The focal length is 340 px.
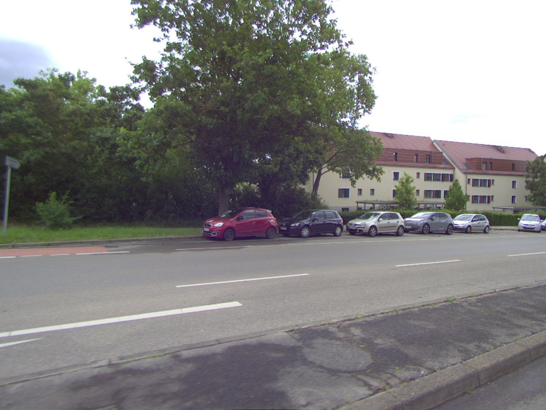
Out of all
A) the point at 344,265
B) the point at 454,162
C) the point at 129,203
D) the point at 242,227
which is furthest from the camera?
the point at 454,162

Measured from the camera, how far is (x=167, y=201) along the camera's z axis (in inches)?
931

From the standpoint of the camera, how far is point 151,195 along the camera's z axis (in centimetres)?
2344

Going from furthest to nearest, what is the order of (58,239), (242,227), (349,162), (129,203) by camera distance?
1. (349,162)
2. (129,203)
3. (242,227)
4. (58,239)

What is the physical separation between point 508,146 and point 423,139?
2275 centimetres

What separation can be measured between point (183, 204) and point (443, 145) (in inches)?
2151

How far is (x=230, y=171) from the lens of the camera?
18306 millimetres

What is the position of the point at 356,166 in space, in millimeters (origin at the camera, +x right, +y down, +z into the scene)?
(7913, -3526, 32117)

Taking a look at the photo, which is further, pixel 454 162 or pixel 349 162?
pixel 454 162

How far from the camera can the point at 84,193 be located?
20.4 m

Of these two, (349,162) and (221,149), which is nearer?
(221,149)

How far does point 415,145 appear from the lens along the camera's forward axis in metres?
60.9

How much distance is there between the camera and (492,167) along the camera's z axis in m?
62.1

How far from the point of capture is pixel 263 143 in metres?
17.8

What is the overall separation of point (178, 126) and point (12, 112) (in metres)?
8.61

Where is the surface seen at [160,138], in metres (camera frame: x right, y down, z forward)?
(-5.26, -2.97, 15.69)

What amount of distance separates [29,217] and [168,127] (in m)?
11.0

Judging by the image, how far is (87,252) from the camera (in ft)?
32.8

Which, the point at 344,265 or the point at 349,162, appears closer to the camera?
the point at 344,265

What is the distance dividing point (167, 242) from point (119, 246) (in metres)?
2.06

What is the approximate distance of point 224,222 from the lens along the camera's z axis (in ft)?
49.1

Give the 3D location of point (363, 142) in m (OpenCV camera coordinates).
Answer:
(8.73, -5.74, 32.55)

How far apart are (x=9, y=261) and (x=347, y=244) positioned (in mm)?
11009
